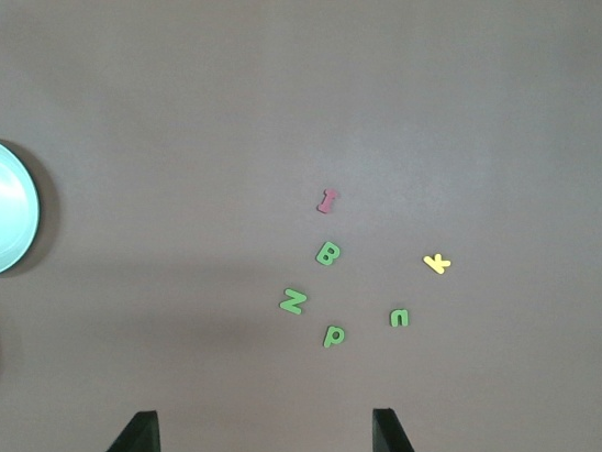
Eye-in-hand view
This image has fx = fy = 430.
Is the green letter located at (330, 252) sitting left or right of the fingertips?
A. right
B. left
A. right
How far to go forward till I'm level with the green letter located at (330, 252)?
A. 114.1cm
B. 70.8cm
C. 27.3cm
D. 43.9cm
D. 43.9cm
